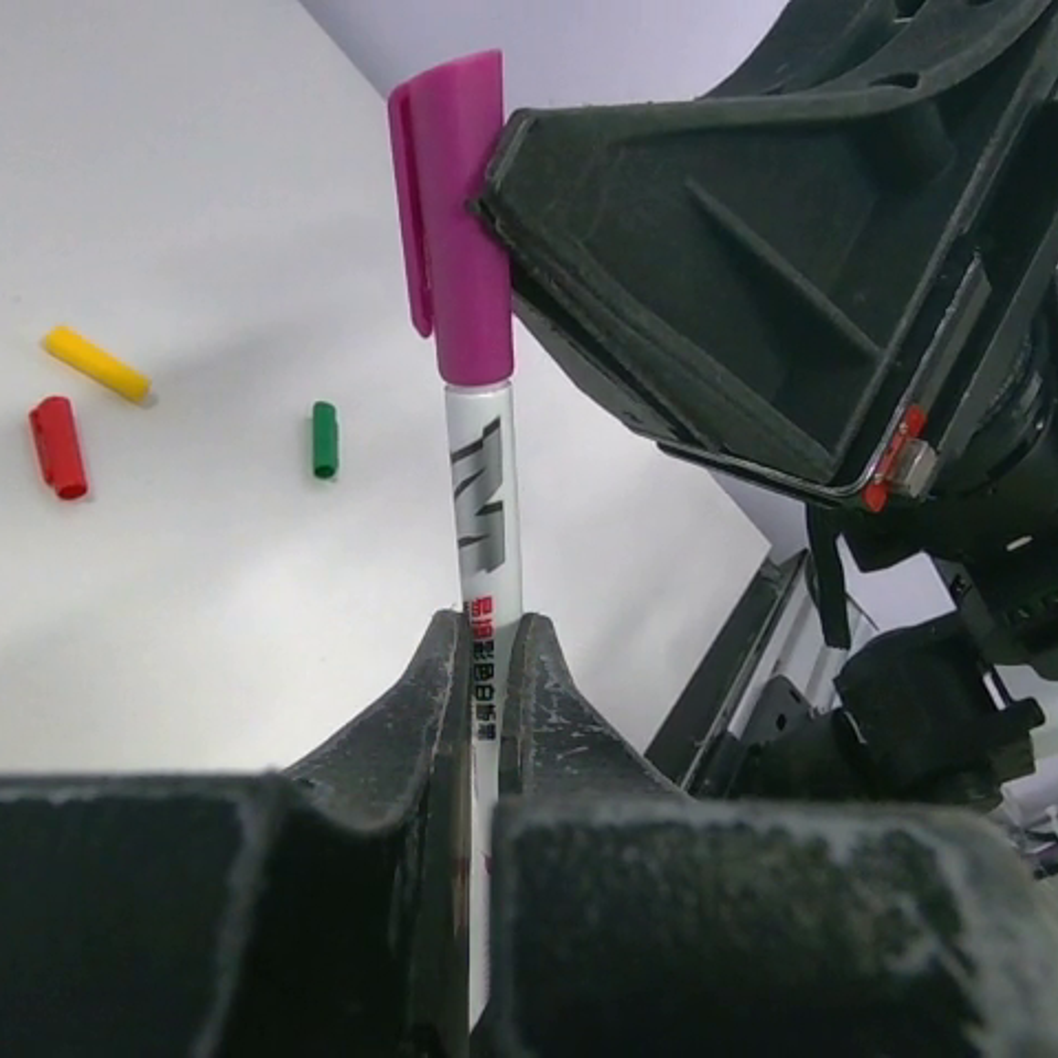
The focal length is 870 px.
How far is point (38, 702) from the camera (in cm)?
26.8
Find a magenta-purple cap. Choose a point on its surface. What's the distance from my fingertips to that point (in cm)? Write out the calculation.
Where the fingertips would meet: at (544, 644), depth ≈ 14.9 cm
Magenta-purple cap: at (444, 111), depth ≈ 10.8 cm
Forward = object depth - fingertip depth = 10.8 - 14.9 = -4.1 cm
Right of the fingertips ≈ -1.3 cm
Down from the fingertips ≈ -7.2 cm
Distance = sqrt(forward^2 + right^2 + down^2) = sqrt((-4.1)^2 + (-1.3)^2 + (-7.2)^2) = 8.4 cm
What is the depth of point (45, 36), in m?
0.464
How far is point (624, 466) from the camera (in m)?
0.619
